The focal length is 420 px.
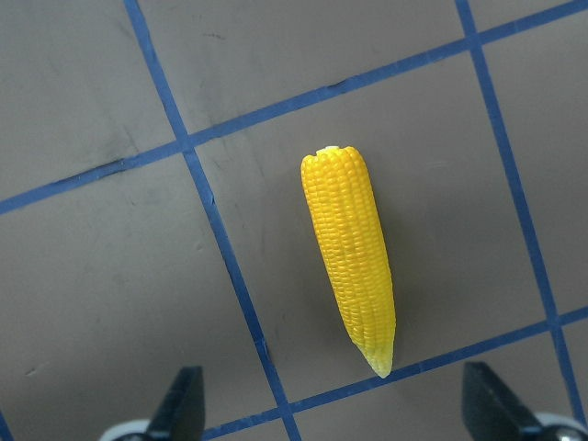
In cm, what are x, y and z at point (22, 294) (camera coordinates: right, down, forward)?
(-22.9, 6.2, 35.2)

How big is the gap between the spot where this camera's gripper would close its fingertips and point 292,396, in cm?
22.3

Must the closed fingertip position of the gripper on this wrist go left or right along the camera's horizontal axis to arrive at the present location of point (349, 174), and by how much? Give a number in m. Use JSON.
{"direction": "right", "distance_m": 0.024}

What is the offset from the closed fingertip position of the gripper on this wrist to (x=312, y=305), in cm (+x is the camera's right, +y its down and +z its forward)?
(0.1, 1.3, 19.3)

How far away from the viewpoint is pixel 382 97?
333 mm

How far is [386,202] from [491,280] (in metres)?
0.110

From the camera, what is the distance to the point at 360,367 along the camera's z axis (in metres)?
0.360

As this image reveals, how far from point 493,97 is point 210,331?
296 mm

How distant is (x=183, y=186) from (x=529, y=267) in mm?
290

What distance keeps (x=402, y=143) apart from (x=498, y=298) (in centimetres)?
15.1

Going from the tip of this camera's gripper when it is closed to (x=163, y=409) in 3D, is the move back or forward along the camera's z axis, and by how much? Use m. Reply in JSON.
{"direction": "back", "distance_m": 0.043}

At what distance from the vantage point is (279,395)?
1.188 ft

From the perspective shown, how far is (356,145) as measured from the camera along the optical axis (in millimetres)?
338

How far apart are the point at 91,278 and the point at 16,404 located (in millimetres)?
133

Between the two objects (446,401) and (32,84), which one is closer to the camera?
(32,84)

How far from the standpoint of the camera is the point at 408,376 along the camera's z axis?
0.360m

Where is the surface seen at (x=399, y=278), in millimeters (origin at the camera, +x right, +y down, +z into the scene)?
(84, 49, 351)

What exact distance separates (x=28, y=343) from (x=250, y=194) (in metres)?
0.227

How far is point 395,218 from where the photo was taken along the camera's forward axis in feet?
1.131

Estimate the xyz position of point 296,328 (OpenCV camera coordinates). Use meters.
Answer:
(-0.001, 0.091, 0.356)

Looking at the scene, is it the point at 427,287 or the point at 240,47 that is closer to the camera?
the point at 240,47

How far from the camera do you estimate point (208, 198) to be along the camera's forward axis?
0.342m

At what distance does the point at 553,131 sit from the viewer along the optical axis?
335 mm

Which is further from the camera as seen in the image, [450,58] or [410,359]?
[410,359]

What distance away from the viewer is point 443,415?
1.195ft
